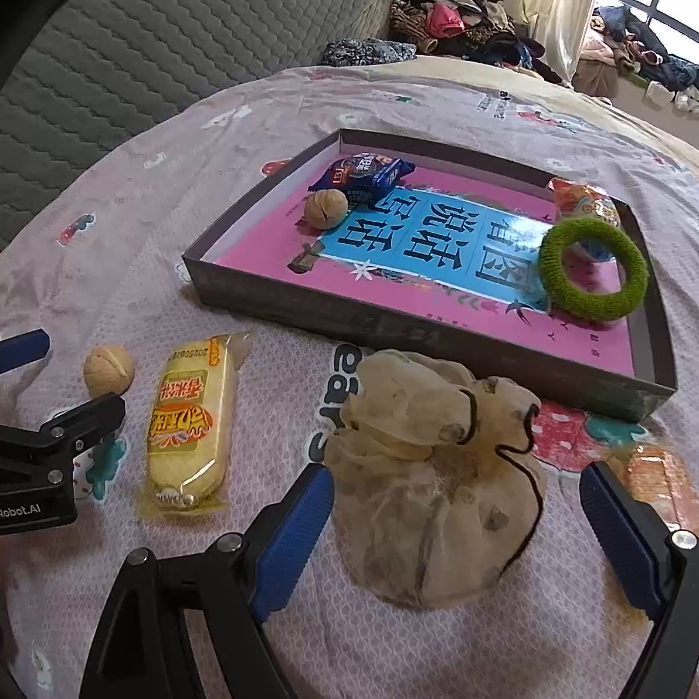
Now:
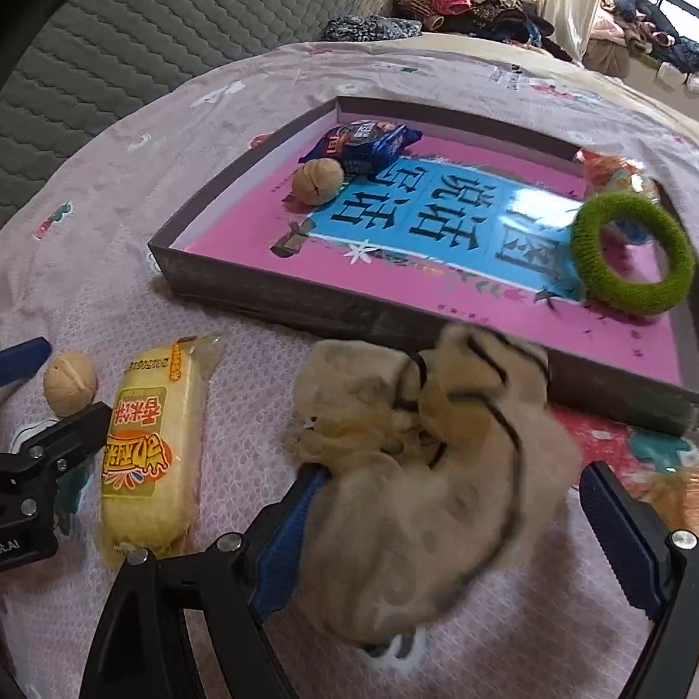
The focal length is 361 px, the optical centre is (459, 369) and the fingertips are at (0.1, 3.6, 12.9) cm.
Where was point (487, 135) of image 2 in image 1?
[472, 166]
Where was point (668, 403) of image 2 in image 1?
[621, 393]
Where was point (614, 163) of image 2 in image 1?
[580, 191]
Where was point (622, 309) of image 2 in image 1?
[583, 316]
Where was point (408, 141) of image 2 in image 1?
[403, 172]
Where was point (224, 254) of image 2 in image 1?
[249, 268]
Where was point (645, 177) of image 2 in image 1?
[609, 202]
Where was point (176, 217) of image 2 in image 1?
[205, 234]
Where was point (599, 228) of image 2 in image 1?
[562, 249]
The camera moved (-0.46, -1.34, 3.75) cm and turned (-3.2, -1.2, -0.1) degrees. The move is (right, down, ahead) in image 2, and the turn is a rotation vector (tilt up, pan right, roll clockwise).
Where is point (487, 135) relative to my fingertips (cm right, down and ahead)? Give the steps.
Same point in image 1: (472, 166)
Lens distortion: too large to triangulate
Depth ≈ 25.9 cm
Right of the camera ≈ 2.3 cm
Down from the camera ≈ -19.8 cm
From the fingertips = (right, down, depth) - fingertips = (2.3, -19.8, 25.9) - (0.1, 3.6, 12.9) = (2.2, -23.4, 13.0) cm
Is that point where the fingertips would close? no
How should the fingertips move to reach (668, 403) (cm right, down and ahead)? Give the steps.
Same point in image 1: (621, 393)
Lens distortion: too large to triangulate
Depth ≈ 13.7 cm
Right of the camera ≈ 9.0 cm
Down from the camera ≈ 1.5 cm
From the fingertips = (right, down, depth) - fingertips = (9.0, 1.5, 13.7) - (0.1, 3.6, 12.9) = (8.9, -2.1, 0.8) cm
Is that point where the fingertips would close? no
